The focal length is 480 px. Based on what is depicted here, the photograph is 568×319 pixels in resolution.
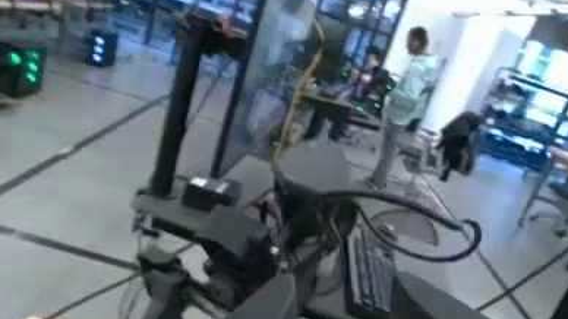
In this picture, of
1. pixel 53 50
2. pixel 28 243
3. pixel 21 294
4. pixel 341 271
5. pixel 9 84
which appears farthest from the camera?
pixel 53 50

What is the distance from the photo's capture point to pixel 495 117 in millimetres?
5084

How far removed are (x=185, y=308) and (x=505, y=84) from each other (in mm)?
5277

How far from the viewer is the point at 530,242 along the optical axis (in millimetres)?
4551

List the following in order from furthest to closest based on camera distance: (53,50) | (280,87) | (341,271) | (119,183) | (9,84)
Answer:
1. (53,50)
2. (9,84)
3. (119,183)
4. (280,87)
5. (341,271)

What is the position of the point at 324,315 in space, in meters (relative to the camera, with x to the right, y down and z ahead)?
(0.084, 0.322, 0.952)

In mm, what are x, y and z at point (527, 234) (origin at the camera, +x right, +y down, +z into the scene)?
(2491, 767, 4701)

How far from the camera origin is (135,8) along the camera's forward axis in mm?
5420

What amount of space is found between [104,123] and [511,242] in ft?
12.95

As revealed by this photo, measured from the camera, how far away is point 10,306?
1936 millimetres

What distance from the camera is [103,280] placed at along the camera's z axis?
2.28 metres

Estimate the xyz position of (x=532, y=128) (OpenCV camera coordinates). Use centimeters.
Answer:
(263.7, -33.2, 499.0)

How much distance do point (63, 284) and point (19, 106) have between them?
2.54 metres

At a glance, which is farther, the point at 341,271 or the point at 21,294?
the point at 21,294

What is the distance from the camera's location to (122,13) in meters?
5.46

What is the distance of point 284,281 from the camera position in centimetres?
9.8

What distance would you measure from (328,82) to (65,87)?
2.87 meters

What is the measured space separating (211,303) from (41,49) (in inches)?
181.08

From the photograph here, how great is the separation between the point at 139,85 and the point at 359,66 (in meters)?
2.43

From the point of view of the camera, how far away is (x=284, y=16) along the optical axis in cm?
98.8

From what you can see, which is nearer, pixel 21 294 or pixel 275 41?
pixel 275 41

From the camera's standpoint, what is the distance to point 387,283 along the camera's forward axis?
3.507 feet

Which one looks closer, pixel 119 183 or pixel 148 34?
pixel 119 183
